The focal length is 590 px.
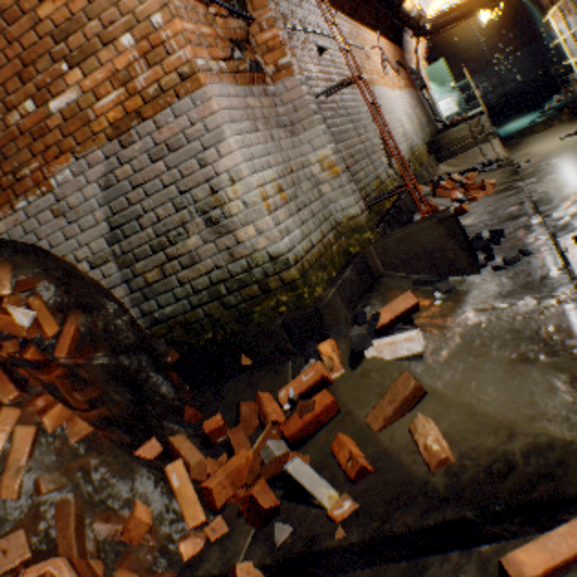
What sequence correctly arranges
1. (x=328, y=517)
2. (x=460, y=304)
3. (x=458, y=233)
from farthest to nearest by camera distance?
1. (x=458, y=233)
2. (x=460, y=304)
3. (x=328, y=517)

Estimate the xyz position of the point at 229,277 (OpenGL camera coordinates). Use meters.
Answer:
(-0.39, 0.10, -3.97)

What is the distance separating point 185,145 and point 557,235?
3.52 metres

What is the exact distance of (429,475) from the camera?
260 cm

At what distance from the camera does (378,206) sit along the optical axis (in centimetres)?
652

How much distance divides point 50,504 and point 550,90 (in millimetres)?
25482

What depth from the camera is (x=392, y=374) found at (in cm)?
329

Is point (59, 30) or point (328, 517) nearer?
point (328, 517)

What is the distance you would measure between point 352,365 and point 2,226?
286 centimetres

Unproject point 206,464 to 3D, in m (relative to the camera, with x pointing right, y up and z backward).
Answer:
(-0.44, -0.89, -3.31)

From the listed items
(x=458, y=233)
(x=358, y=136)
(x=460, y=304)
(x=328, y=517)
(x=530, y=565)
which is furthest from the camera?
(x=358, y=136)

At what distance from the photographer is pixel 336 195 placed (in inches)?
193

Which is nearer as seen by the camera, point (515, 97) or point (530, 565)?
point (530, 565)

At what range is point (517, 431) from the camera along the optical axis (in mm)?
2568

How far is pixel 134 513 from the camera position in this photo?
113 inches

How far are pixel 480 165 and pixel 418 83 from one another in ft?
20.2

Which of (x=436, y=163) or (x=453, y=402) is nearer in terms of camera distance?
(x=453, y=402)

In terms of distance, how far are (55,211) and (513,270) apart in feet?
11.3

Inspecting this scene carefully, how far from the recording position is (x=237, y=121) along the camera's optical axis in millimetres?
3808

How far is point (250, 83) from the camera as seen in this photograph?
168 inches

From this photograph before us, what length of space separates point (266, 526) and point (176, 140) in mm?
2310

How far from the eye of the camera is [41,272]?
4.11 metres

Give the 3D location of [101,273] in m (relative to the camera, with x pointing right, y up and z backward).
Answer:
(-1.36, 0.13, -4.28)
